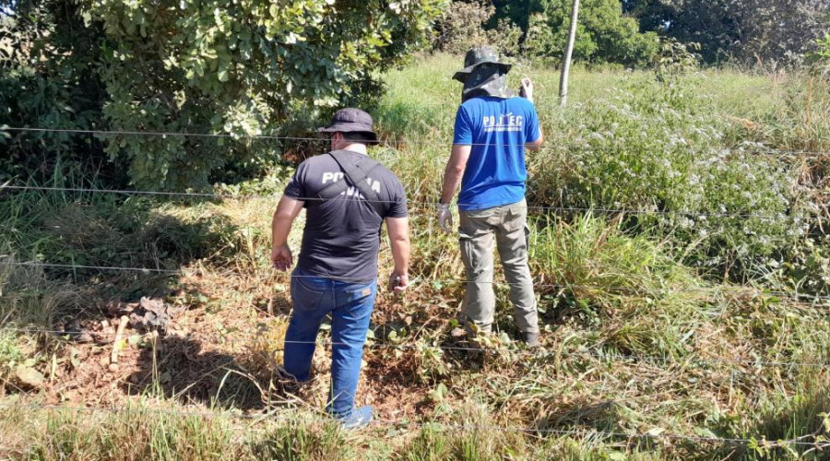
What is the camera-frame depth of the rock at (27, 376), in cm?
399.2
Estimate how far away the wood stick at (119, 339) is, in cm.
441.0
